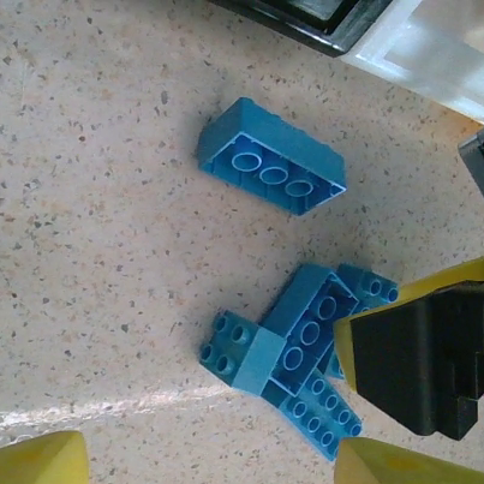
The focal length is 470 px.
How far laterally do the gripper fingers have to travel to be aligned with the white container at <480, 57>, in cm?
13.1 cm to the right

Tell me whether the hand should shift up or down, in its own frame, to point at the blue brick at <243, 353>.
down

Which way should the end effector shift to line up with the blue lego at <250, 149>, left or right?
right

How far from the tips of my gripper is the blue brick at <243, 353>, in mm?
about 131 mm

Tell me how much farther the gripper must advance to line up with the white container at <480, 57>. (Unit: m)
about 0.188 m

